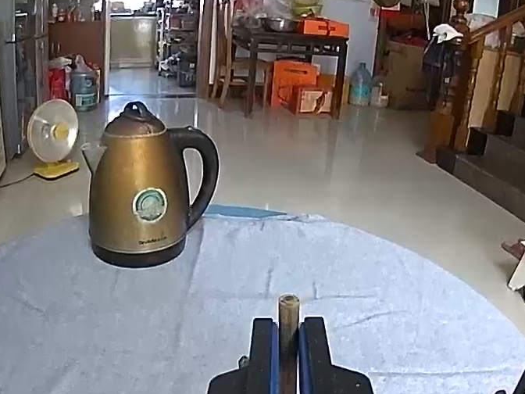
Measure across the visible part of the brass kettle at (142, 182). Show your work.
Actual span ≈ 21.9 cm
Endpoints: (105, 260), (168, 129)
Span in pixels = √((168 − 105)² + (260 − 129)²) = 145 px
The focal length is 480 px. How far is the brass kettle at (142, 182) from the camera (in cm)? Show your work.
Distance = focal length × actual span ÷ span in pixels = 480 × 21.9 ÷ 145 = 72.5 cm
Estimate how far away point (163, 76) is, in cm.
474.3
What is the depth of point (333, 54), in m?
4.207
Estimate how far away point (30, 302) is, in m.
0.580
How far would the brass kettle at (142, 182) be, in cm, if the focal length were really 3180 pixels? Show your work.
Distance = focal length × actual span ÷ span in pixels = 3180 × 21.9 ÷ 145 = 480.3 cm
